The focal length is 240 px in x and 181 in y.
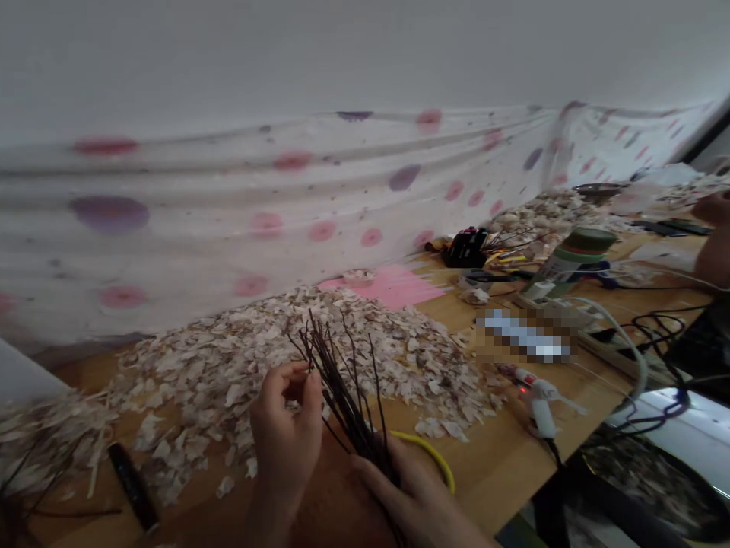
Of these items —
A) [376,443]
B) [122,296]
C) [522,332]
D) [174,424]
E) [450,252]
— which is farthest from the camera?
[450,252]

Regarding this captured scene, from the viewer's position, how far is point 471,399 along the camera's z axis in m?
0.434

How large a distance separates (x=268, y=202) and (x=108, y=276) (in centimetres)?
34.6

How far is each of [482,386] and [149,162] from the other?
71.2cm

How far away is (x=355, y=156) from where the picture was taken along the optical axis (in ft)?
1.679

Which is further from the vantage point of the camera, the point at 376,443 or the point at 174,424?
the point at 174,424

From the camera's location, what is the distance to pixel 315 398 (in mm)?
228

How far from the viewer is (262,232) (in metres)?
0.488

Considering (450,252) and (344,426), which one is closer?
(344,426)

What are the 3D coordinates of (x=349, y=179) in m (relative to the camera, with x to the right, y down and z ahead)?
(-0.037, -0.279, 0.536)

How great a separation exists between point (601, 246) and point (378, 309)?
468 mm

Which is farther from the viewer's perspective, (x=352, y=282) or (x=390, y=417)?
(x=352, y=282)

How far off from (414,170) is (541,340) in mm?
577

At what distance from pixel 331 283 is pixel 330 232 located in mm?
204

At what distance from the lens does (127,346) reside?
0.462 meters

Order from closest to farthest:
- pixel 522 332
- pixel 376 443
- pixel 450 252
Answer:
pixel 376 443, pixel 522 332, pixel 450 252

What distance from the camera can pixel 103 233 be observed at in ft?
1.045

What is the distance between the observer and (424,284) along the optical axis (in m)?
0.741

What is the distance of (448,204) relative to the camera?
2.756ft

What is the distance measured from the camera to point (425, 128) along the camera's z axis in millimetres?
576

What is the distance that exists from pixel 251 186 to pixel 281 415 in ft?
1.481

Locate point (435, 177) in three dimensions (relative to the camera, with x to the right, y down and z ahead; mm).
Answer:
(184, -351, 707)

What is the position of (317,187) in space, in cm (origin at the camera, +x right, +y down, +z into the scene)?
(-10.1, -24.2, 49.4)
